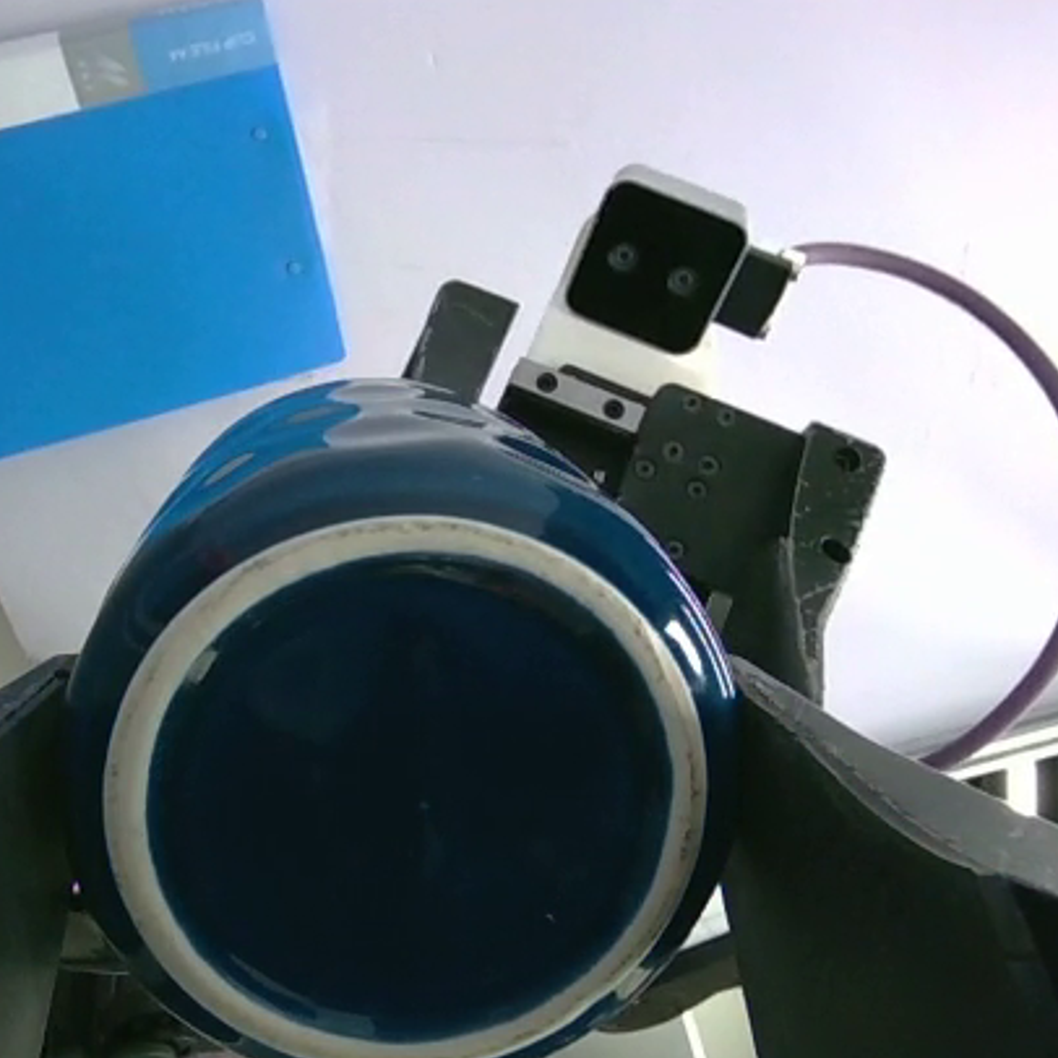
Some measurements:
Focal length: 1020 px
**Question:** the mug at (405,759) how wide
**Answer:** Around 7.9cm

